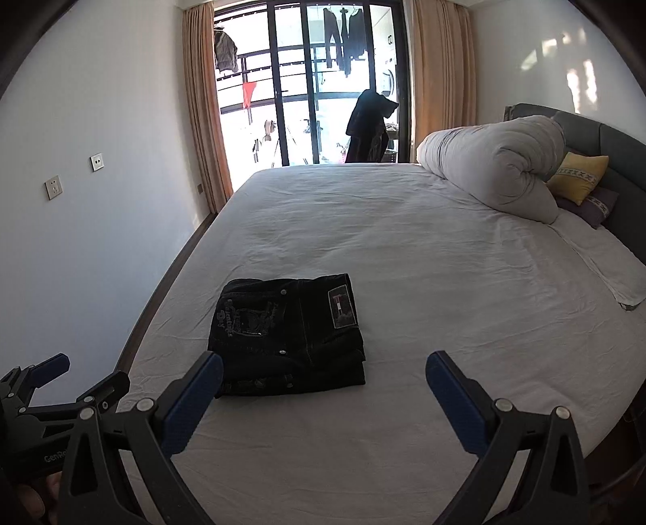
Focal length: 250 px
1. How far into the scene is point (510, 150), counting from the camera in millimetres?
646 mm
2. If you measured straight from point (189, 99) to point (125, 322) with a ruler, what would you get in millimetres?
1985 mm
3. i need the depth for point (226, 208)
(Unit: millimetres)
950 mm
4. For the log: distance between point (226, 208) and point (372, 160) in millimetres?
1554 mm
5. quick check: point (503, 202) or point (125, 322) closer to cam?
point (503, 202)
